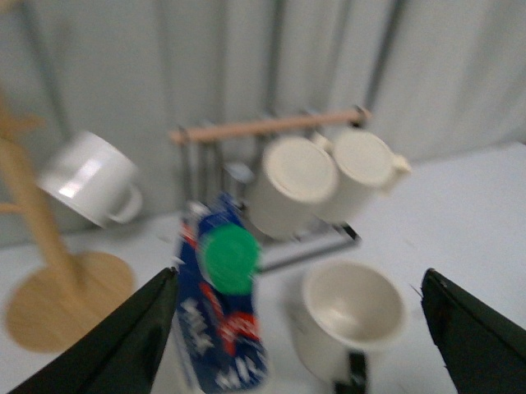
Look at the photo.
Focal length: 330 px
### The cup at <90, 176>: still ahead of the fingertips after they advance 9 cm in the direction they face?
yes

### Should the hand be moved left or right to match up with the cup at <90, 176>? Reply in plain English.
Left, judging by the image.

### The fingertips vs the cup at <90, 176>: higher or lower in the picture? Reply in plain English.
The fingertips are lower in the picture.

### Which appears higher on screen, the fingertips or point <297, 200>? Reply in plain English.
Point <297, 200> is higher in the picture.

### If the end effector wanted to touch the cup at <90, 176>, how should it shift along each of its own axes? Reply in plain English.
Move 16.1 cm left, 5.6 cm down and 18.4 cm forward.

